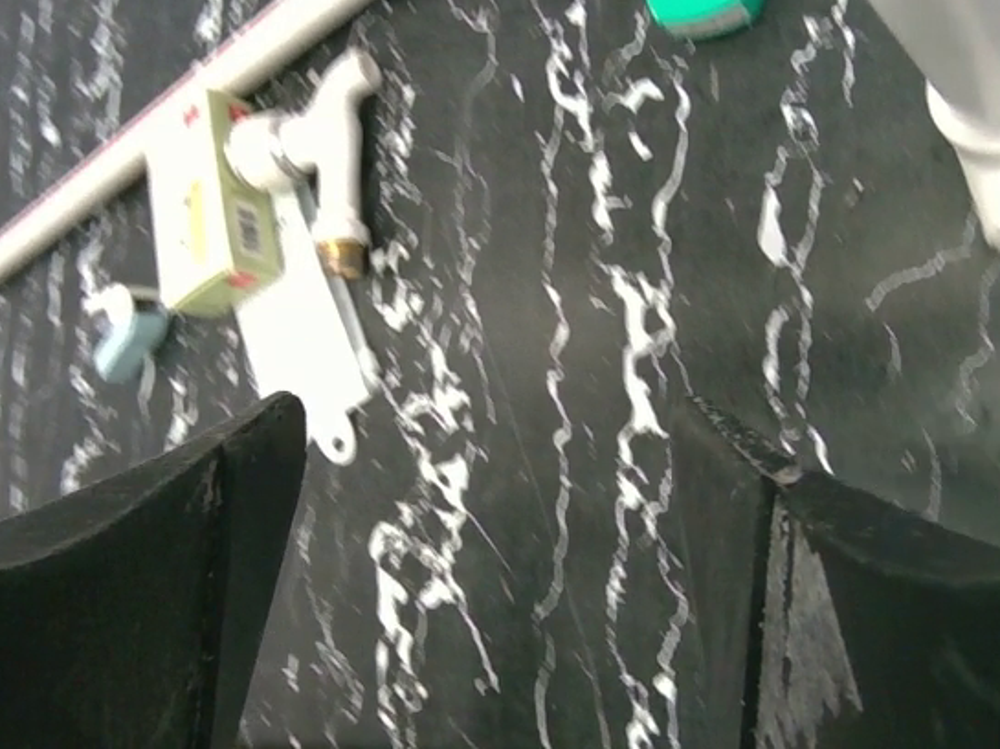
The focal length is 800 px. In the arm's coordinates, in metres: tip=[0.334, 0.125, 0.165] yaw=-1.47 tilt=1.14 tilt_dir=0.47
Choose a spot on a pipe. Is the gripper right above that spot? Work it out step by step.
Pipe: pixel (316, 10)
Going straight down, the gripper lands at: (774, 414)
Offset right in the image: about -0.219 m
Offset up in the image: about 0.208 m
Image right, in the arm's axes = (cos(yaw), sin(yaw)) = (cos(-1.47), sin(-1.47)) = (0.101, -0.995)
Image up, in the arm's axes = (-sin(yaw), cos(yaw)) = (0.995, 0.101)
Move = offset right * image right + offset up * image up = -0.219 * (0.101, -0.995) + 0.208 * (0.995, 0.101) = (0.185, 0.239) m
New position = tip + move = (0.334, 0.125) + (0.185, 0.239) = (0.519, 0.364) m
Distance to move = sqrt(0.185^2 + 0.239^2) = 0.302 m
Lined up (within 0.02 m)? 0.302 >= 0.02, so no
